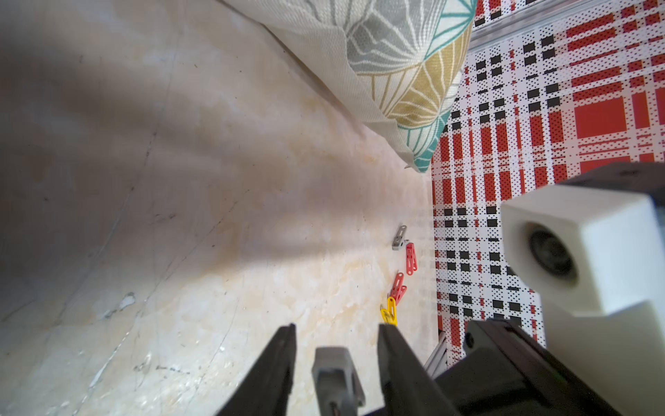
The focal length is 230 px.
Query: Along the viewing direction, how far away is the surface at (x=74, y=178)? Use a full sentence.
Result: From the viewpoint of this photo, the surface at (x=74, y=178) is 11.2 cm away.
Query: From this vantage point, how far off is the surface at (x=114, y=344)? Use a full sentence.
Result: The scene depth at the surface at (x=114, y=344) is 12.0 cm.
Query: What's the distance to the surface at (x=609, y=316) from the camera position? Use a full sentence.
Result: The surface at (x=609, y=316) is at a depth of 7.5 cm.
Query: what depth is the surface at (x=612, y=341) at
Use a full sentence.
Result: Measured from the camera, the surface at (x=612, y=341) is 7.7 cm away.
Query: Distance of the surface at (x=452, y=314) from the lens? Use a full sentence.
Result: Seen from the camera, the surface at (x=452, y=314) lies at a depth of 64.1 cm.
